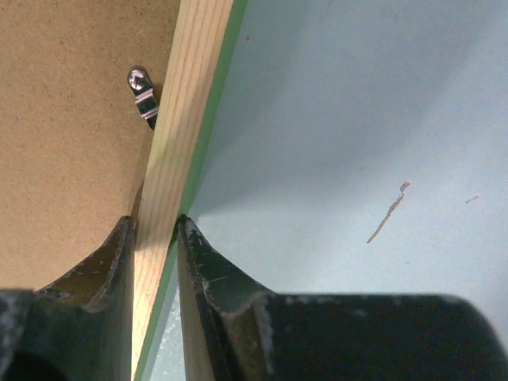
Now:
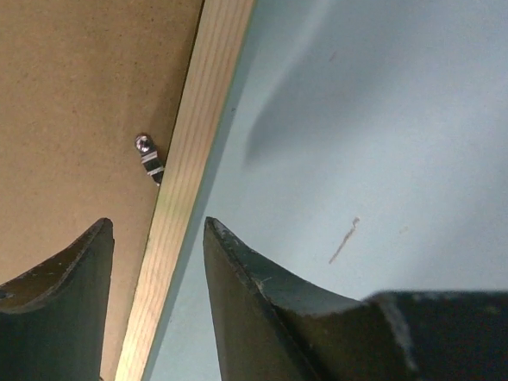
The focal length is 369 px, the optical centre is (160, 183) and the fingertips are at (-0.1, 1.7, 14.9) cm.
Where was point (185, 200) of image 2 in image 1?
[183, 150]
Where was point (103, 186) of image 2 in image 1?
[93, 135]
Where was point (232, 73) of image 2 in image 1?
out of view
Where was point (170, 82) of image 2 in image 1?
out of view
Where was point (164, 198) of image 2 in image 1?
[158, 149]
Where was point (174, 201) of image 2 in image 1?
[170, 151]
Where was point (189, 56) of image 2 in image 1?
out of view
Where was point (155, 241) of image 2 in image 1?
[149, 204]
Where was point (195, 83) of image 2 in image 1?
out of view
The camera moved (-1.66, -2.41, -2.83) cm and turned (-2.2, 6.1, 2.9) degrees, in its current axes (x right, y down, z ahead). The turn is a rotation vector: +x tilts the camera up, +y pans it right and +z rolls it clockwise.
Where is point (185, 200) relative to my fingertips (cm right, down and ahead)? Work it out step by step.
Match in image 1: (183, 150)
Lens distortion: small
With the camera's turn undone = (183, 150) rotated by (2.2, -6.1, -2.9) degrees = (142, 136)
Parallax in y = 136 - 200 = -64 px
Pixels from centre = 136 - 183 = -47 px
Depth = (focal length * move down - pixels from centre * move ahead) / parallax = (369 * (-2.41) - (-47) * (-2.83)) / (-64) = (-889.29 - 133.01) / (-64) = -1022.3 / (-64) = 16.0 cm
Right of the camera = (x - centre x) * depth / focal length = (185 - 160) * 16.0 / 369 = 1.1 cm
Down from the camera = (y - centre y) * depth / focal length = (200 - 183) * 16.0 / 369 = 0.7 cm
Offset = (right, down, depth) - fingertips = (1.1, 0.7, 16.0) - (-0.1, 1.7, 14.9) = (1.2, -1.0, 1.1) cm
Between the fingers? maybe
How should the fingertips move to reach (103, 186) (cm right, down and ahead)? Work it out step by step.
Match in image 1: (93, 135)
Lens distortion: small
With the camera's turn undone = (93, 135) rotated by (2.2, -6.1, -2.9) degrees = (48, 124)
Parallax in y = 124 - 186 = -62 px
Pixels from centre = 124 - 183 = -59 px
Depth = (focal length * move down - pixels from centre * move ahead) / parallax = (369 * (-2.41) - (-59) * (-2.83)) / (-62) = (-889.29 - 166.97) / (-62) = -1056.26 / (-62) = 17.0 cm
Right of the camera = (x - centre x) * depth / focal length = (103 - 160) * 17.0 / 369 = -2.6 cm
Down from the camera = (y - centre y) * depth / focal length = (186 - 183) * 17.0 / 369 = 0.1 cm
Offset = (right, down, depth) - fingertips = (-2.6, 0.1, 17.0) - (-0.1, 1.7, 14.9) = (-2.5, -1.6, 2.1) cm
Between the fingers? no
